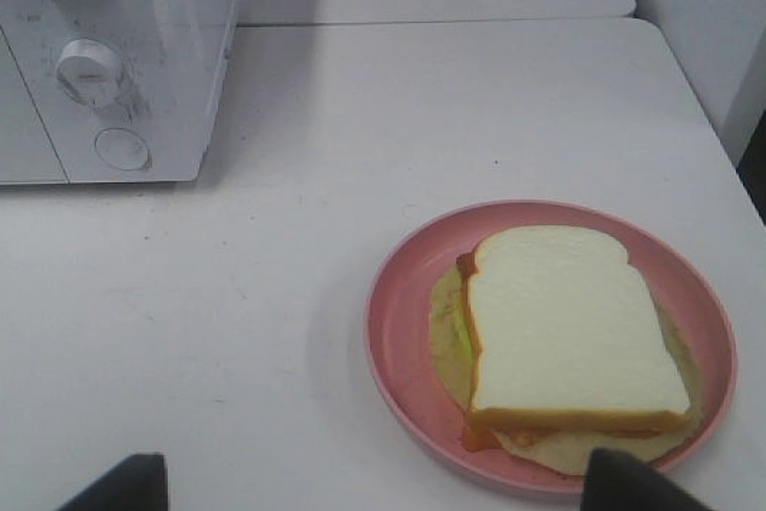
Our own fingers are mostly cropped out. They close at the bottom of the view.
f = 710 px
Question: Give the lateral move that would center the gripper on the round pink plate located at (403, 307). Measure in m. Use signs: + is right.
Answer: +0.024

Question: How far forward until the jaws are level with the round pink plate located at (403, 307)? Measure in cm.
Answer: 30.6

